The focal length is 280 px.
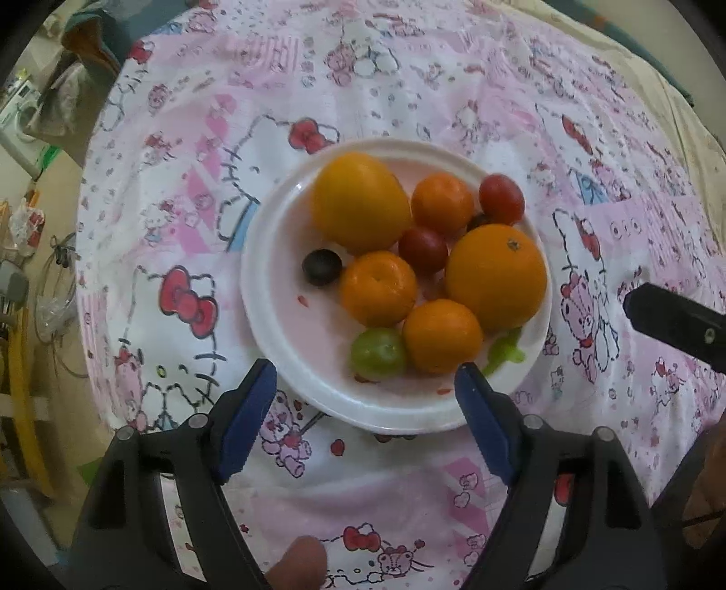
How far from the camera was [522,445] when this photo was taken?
6.2 cm

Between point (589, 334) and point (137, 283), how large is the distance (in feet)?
1.061

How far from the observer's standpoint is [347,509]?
13.0 cm

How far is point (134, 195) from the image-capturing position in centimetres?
15.9

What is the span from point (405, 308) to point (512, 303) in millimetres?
59

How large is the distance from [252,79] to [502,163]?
262 mm

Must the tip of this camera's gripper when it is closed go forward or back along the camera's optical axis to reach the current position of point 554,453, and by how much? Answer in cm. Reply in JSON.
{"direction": "back", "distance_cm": 7.7}

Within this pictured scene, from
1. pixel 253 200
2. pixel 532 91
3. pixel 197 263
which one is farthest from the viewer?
pixel 532 91

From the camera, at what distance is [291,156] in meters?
0.197

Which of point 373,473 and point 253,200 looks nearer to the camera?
point 373,473

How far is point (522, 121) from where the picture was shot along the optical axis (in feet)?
0.727

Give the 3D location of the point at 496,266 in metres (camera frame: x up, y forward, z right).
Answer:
(0.013, 0.134, 0.068)

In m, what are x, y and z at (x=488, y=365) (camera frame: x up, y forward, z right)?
(-0.044, 0.153, 0.074)

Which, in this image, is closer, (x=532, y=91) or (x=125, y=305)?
(x=125, y=305)

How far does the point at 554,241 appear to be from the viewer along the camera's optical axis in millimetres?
180

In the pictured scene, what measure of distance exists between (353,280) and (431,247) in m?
0.052

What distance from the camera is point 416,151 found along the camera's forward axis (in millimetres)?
190

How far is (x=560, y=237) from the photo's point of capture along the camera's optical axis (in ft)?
0.582

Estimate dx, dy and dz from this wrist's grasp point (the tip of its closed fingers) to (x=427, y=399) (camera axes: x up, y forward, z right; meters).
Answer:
(-0.024, 0.013, 0.035)

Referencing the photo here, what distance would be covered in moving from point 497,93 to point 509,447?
1.167 ft

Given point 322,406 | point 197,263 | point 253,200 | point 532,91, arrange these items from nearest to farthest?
point 322,406
point 197,263
point 253,200
point 532,91

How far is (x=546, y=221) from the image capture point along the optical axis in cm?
18.7

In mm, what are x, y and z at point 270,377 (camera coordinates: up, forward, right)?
(-35, 105, -38)

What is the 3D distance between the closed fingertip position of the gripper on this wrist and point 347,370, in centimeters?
2.7

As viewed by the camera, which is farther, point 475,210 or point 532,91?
point 532,91

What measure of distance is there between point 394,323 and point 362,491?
103 mm

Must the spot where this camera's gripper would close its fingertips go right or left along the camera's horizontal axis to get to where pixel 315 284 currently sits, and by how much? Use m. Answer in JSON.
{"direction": "left", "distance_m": 0.030}
